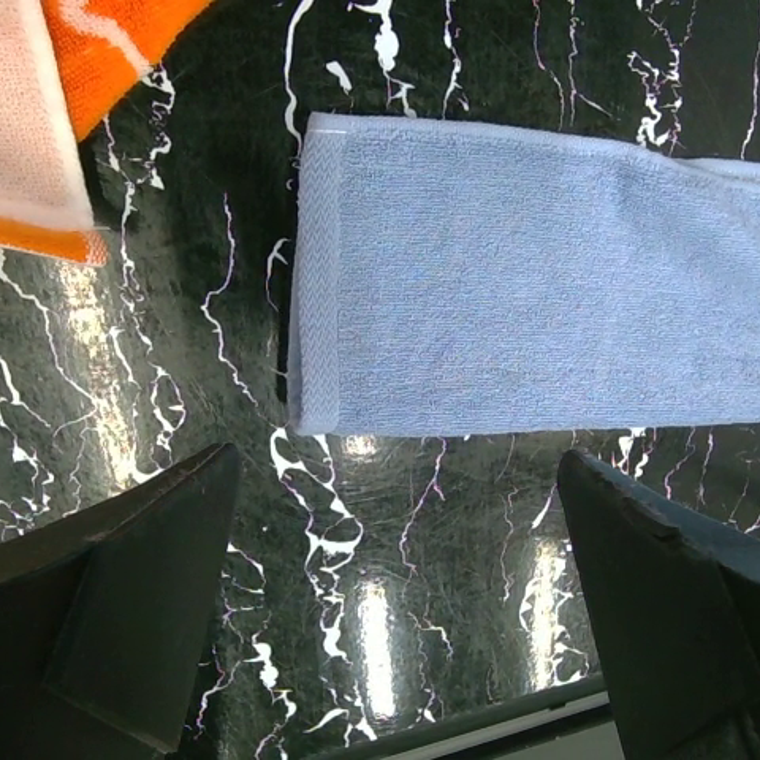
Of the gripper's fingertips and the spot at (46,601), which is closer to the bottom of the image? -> the spot at (46,601)
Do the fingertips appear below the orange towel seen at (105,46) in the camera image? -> yes
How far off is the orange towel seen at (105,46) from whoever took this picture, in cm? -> 18.3
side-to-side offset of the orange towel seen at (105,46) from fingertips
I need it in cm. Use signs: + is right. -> -9.0
